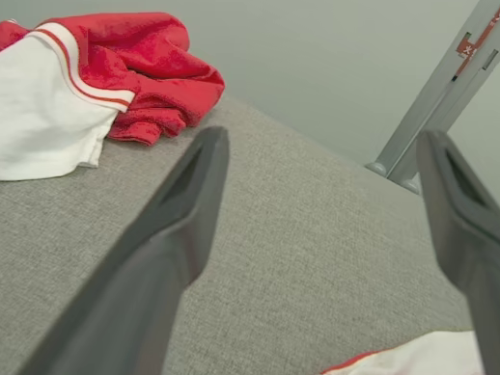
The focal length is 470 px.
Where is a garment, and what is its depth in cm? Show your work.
Position in the image: (82, 81)
Edges: (49, 20), (52, 175)
Apparent span = sqrt((52 - 49)**2 + (175 - 20)**2) = 155 px
True span ~ 9.7 cm
Distance from the camera = focal length * true span / apparent span = 470 * 9.7 / 155 = 29.4 cm
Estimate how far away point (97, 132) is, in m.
0.313
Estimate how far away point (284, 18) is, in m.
0.750
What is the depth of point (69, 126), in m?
0.296
